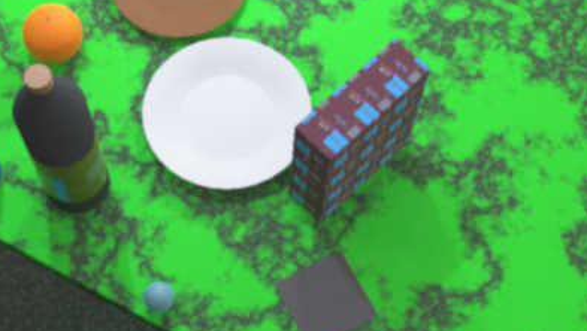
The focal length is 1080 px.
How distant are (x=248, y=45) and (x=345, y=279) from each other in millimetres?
371

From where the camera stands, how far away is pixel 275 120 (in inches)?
60.20

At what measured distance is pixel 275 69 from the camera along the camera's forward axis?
154.8 cm

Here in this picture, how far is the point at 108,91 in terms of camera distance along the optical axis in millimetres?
1543

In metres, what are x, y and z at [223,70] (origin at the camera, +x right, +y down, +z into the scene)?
(-0.101, -0.137, 1.556)

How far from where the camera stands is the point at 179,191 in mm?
1484

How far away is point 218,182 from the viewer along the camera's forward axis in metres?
1.469

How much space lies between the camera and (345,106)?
1306 mm

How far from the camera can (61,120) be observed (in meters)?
1.242

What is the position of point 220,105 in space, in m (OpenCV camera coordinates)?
(-0.104, -0.086, 1.536)

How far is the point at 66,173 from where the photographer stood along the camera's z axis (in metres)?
1.342
